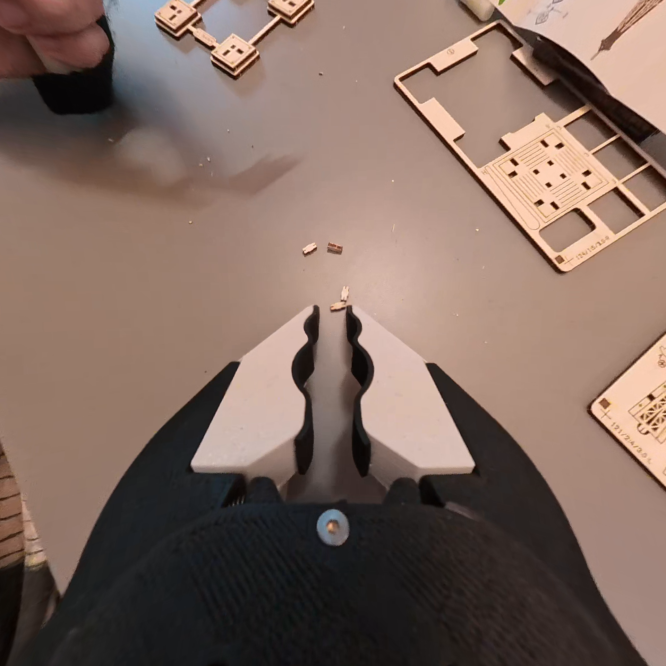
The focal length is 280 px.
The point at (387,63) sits 19cm from the camera.
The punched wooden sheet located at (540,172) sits 17cm from the camera.
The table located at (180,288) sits 16cm from the camera.
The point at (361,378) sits 10cm from the camera.
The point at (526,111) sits 18cm from the camera.
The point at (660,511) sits 13cm from the camera.
